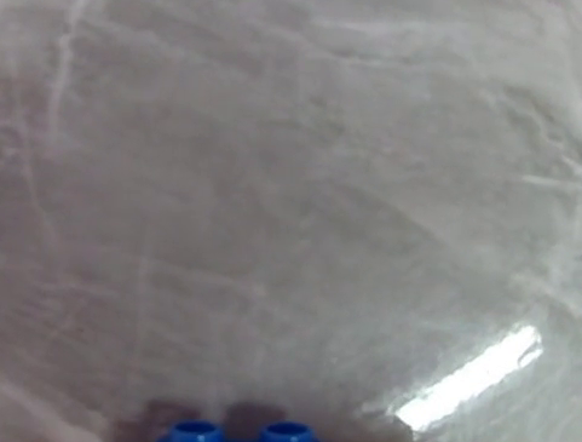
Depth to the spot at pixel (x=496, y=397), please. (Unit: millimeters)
97 mm.
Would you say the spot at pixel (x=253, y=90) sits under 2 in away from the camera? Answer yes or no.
No.
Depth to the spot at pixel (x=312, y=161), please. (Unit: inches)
3.8 in.
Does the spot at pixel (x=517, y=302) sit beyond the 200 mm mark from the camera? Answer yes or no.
No.
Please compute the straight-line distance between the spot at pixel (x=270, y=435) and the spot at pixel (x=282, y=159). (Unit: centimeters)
5.0 cm.
